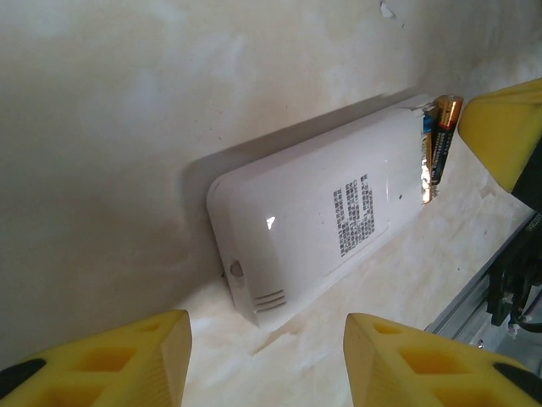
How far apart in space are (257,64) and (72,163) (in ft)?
0.198

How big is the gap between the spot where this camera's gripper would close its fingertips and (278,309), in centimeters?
1.4

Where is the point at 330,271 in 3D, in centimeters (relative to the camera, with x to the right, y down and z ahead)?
(2.3, 2.3, 11.8)

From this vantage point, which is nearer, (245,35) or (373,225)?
(245,35)

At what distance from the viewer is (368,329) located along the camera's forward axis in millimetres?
79

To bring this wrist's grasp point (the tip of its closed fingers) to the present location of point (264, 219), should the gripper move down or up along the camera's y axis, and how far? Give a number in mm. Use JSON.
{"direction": "up", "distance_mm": 31}

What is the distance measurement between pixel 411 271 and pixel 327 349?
0.074m

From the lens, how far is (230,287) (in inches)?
4.33

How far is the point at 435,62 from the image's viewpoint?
0.167m

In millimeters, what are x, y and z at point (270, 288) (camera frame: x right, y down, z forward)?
(2, 25, 102)

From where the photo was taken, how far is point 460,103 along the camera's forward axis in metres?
0.147

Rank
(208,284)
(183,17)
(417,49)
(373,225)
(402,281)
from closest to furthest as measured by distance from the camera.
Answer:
(183,17) → (208,284) → (373,225) → (417,49) → (402,281)

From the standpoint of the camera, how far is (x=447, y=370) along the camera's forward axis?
0.069m

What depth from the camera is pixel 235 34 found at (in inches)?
3.79

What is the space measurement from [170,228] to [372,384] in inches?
2.55

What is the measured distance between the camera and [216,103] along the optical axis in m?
0.097

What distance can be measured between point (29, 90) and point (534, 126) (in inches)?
5.95

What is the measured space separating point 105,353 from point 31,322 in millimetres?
23

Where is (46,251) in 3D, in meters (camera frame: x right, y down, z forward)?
(-0.051, 0.011, 0.077)

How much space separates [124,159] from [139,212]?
0.014 meters

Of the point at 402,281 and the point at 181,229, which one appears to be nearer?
the point at 181,229

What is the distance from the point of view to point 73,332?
0.085m

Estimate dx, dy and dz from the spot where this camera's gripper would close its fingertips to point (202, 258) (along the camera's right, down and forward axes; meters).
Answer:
(-0.020, -0.018, 0.011)

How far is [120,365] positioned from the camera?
72mm

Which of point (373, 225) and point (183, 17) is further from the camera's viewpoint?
point (373, 225)

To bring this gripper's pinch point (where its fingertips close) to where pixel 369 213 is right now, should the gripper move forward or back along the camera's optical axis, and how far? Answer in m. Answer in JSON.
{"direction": "forward", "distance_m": 0.031}

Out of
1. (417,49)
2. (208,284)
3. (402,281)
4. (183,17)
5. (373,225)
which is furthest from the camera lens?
(402,281)
